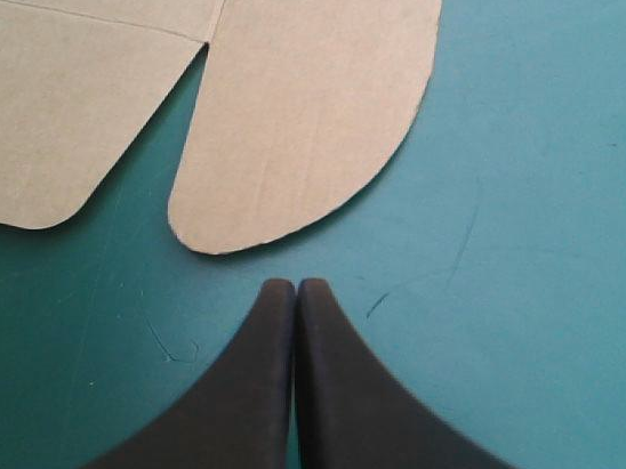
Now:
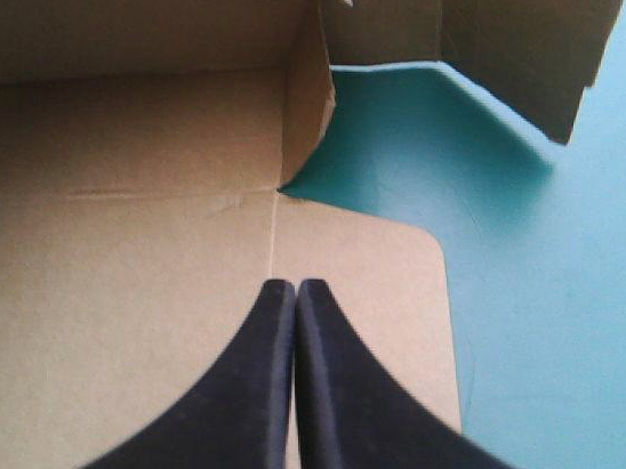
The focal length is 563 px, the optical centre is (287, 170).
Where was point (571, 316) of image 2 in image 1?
[615, 173]
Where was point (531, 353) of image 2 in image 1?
[556, 209]
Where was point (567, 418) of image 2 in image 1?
[586, 290]
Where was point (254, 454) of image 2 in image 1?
on the gripper
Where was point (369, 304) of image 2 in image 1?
[358, 123]
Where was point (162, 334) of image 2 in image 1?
[80, 122]
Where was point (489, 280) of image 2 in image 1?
[518, 116]
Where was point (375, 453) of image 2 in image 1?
on the gripper
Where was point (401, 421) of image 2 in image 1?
on the gripper
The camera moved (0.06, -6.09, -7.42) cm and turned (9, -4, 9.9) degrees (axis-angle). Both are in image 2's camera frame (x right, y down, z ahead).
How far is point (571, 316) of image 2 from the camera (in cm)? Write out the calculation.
Match in image 1: (615, 173)
Lens distortion: small
Corrected for the turn = (615, 173) rotated by (-9, 4, -9.9) degrees = (675, 201)
Shift in y = 201 − 316 = -115 px
Pixels from centre = 201 − 170 = 31 px
Depth = (focal length × move down − pixels from centre × move ahead) ÷ shift = (563 × (-6.09) − 31 × (-7.42)) ÷ (-115) = (-3428.67 − (-230.02)) ÷ (-115) = -3198.65 ÷ (-115) = 27.8 cm
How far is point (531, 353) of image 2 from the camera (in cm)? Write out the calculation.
Match in image 1: (556, 209)
Lens distortion: small
Corrected for the turn = (556, 209) rotated by (-9, 4, -9.9) degrees = (622, 249)
Shift in y = 249 − 353 = -104 px
Pixels from centre = 249 − 170 = 79 px
Depth = (focal length × move down − pixels from centre × move ahead) ÷ shift = (563 × (-6.09) − 79 × (-7.42)) ÷ (-104) = (-3428.67 − (-586.18)) ÷ (-104) = -2842.49 ÷ (-104) = 27.3 cm
